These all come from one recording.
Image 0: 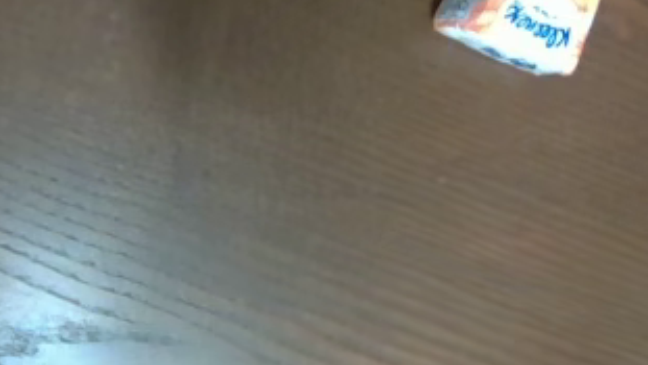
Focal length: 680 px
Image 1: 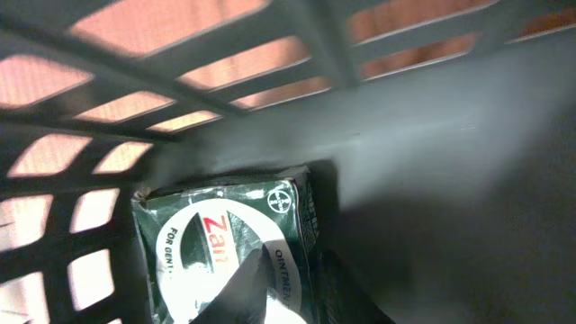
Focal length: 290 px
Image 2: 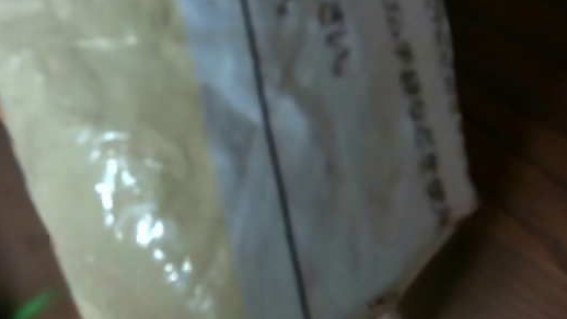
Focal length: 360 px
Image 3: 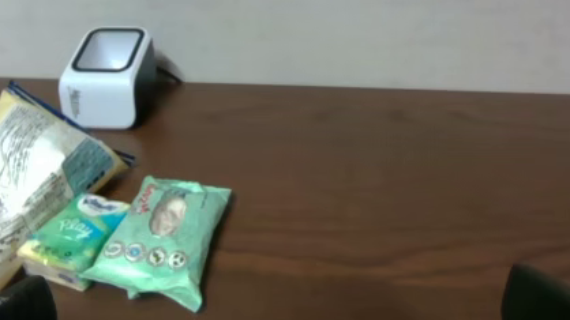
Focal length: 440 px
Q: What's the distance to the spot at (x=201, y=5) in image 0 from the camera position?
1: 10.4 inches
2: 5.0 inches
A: 1
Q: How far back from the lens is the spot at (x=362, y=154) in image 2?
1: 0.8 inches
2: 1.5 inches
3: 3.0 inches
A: 3
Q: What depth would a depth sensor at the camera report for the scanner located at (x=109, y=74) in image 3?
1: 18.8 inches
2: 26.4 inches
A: 1
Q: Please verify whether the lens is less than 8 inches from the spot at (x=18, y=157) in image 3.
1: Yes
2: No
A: 2
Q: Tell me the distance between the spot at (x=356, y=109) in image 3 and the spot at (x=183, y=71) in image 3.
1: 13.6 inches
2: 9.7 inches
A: 2
